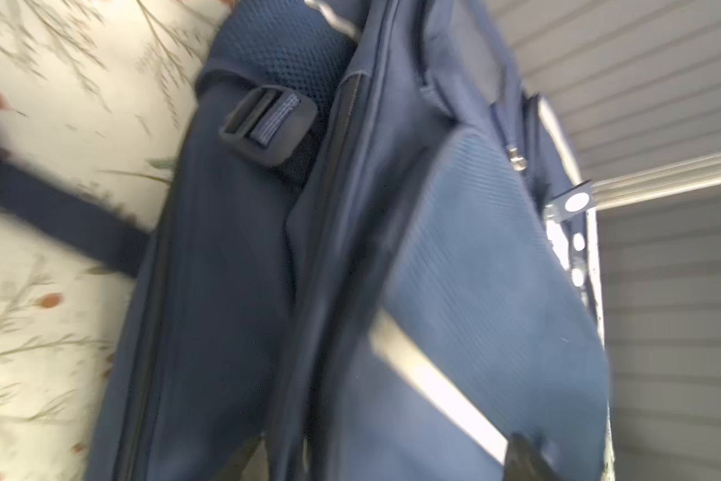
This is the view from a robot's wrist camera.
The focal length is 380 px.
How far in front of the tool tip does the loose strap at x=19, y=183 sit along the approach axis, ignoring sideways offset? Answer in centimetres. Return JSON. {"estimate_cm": 9.1}
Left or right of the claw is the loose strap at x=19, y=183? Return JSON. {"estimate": "left"}
